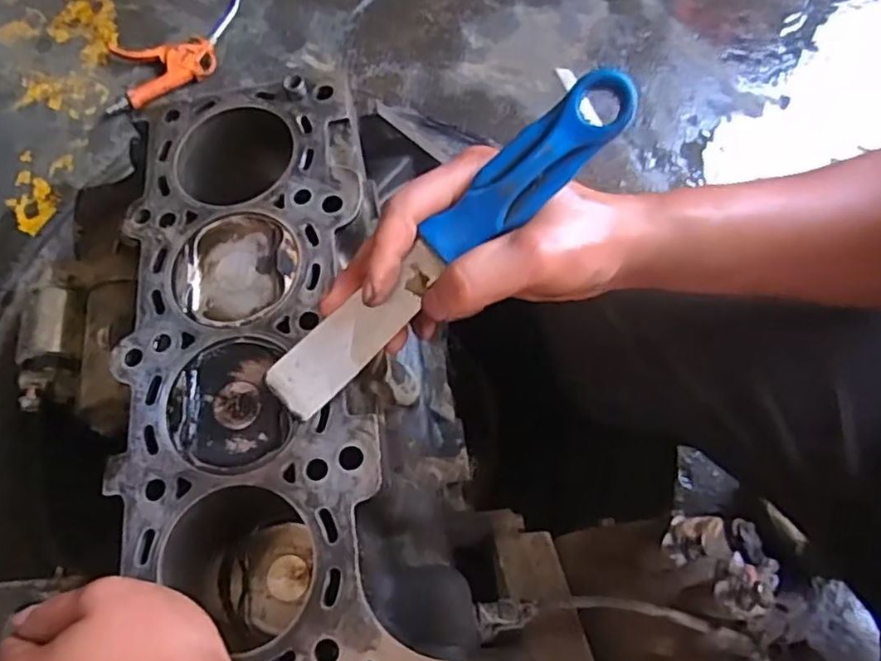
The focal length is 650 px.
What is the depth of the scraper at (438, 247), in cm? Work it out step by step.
Endpoints: (279, 397), (632, 79)
Actual size ≈ 21.5 cm
Size in pixels = sqrt((632 - 279)^2 + (397 - 79)^2) = 475 px
Distance from the camera = focal length * actual size / size in pixels = 650 * 21.5 / 475 = 29.4 cm
